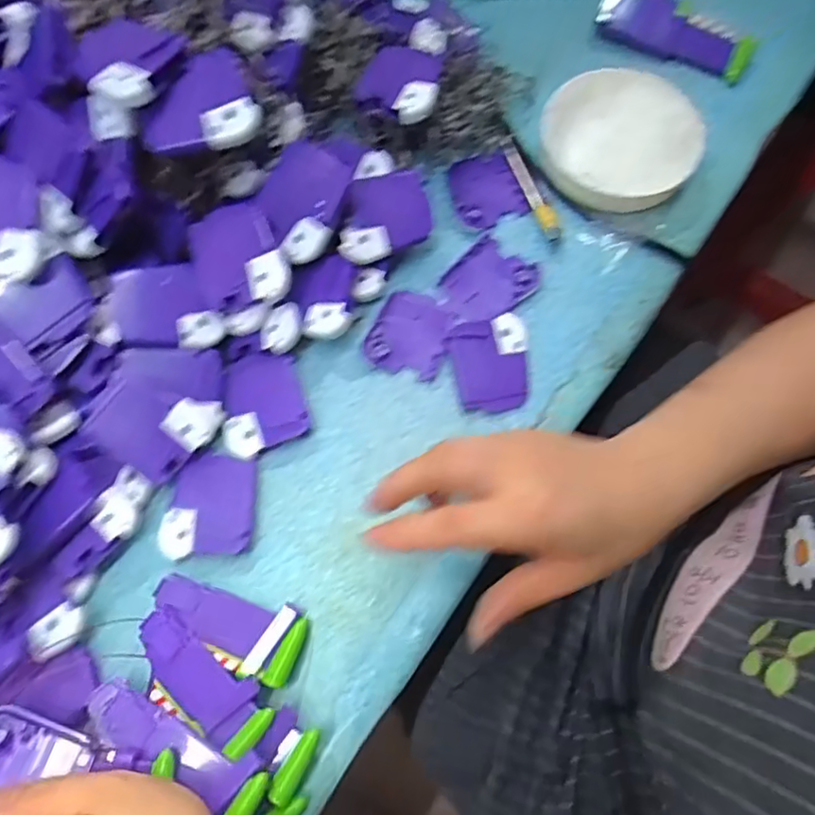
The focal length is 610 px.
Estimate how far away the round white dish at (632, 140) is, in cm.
43.3
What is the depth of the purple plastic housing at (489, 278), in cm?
41.8
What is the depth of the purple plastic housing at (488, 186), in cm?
43.8
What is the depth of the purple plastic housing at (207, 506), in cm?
36.8
